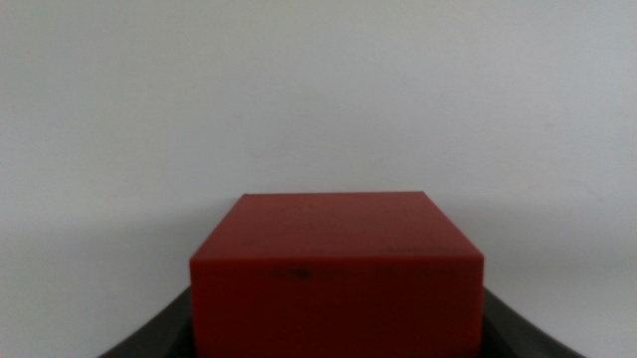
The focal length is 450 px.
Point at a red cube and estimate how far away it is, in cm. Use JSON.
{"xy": [336, 273], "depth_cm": 7.8}
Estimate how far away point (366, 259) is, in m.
0.08
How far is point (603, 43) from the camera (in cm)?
12.7
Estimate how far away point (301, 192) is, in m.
0.12
